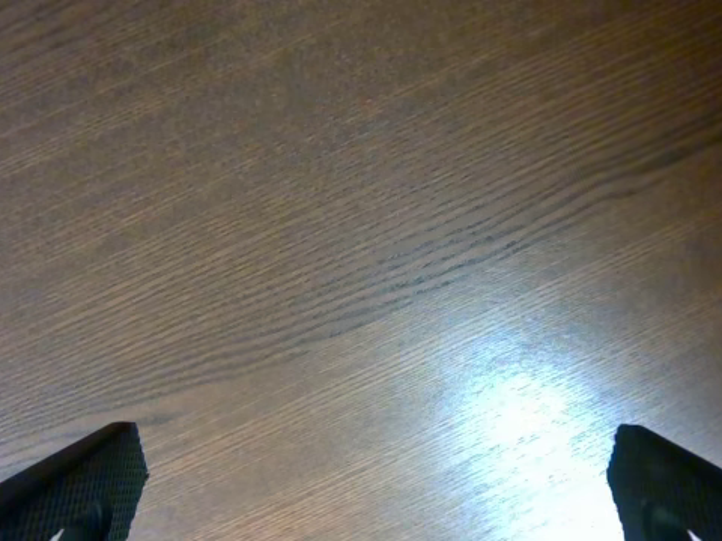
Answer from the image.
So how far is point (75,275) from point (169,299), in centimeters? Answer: 4.2 cm
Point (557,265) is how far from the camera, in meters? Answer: 0.255 m
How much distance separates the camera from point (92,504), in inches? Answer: 3.2 in
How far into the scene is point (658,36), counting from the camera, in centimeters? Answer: 23.3 cm
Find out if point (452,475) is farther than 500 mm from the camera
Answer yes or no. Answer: no
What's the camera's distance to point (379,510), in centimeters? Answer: 27.6 cm
